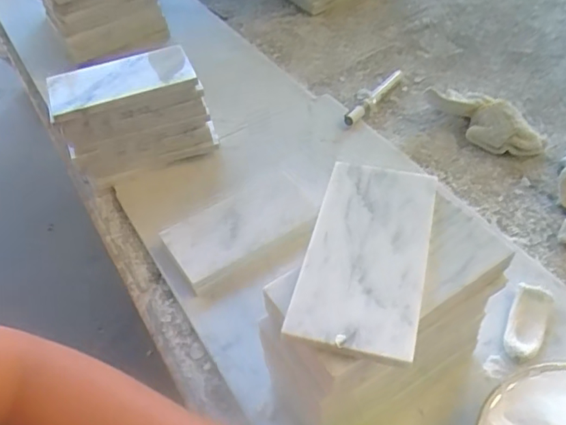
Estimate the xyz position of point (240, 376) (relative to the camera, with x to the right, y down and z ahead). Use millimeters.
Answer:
(-35, 138, 445)

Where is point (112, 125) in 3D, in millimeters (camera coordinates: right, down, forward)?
(-174, -89, 545)

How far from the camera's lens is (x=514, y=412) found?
37.2cm

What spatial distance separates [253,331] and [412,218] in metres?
0.18

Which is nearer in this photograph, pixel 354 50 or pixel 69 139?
pixel 69 139

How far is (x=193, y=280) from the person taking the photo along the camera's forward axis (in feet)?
1.58

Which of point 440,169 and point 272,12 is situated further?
point 272,12

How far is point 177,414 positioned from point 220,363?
0.15 m

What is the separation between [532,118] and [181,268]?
46.5 centimetres

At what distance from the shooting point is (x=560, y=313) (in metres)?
0.46

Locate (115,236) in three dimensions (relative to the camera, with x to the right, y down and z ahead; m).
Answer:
(-0.178, 0.025, 0.563)

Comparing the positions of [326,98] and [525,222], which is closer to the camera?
[525,222]

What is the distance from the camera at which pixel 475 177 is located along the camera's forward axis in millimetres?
592

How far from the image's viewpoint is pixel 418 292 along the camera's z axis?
0.33 meters

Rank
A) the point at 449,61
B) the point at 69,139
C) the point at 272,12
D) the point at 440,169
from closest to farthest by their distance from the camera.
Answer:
the point at 69,139
the point at 440,169
the point at 449,61
the point at 272,12

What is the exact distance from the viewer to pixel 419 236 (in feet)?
1.17

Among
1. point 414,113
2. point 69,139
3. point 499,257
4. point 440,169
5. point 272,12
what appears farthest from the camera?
point 272,12

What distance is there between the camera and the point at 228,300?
1.632 feet

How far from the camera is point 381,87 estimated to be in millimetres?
694

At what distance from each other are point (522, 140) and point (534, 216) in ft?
0.33

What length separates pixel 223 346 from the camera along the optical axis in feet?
1.51

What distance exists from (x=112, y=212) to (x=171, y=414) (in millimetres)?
320

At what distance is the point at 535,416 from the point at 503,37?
0.59 m
